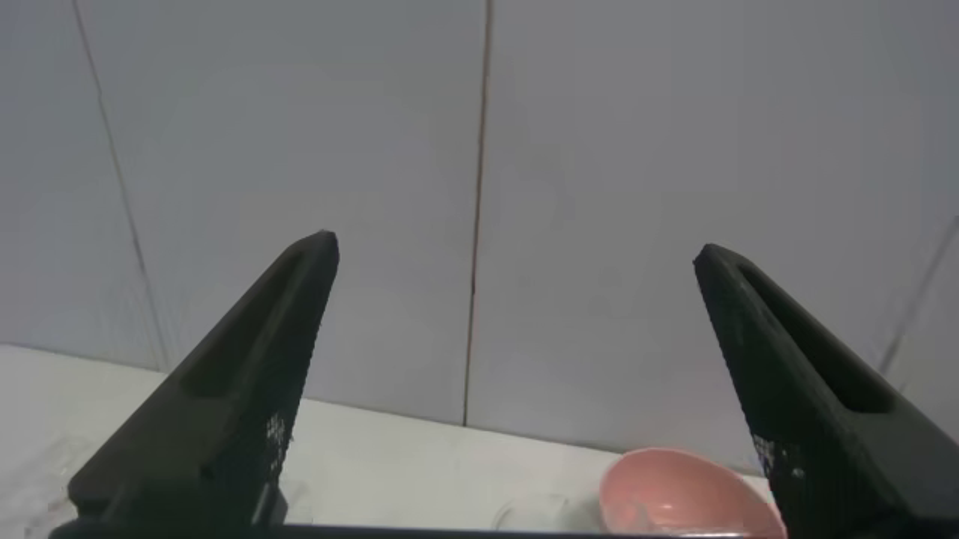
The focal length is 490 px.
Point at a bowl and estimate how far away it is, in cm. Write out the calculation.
Location: (670, 493)
Endpoints: (601, 489), (758, 494)
Size in the image = sqrt((758 - 601)^2 + (494 - 489)^2) = 157 px
Actual size: about 14.0 cm
Depth = focal length * actual size / size in the image = 490 * 14.0 / 157 = 43.7 cm
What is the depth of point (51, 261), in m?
0.596
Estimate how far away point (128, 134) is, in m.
0.502
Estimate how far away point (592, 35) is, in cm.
38.6
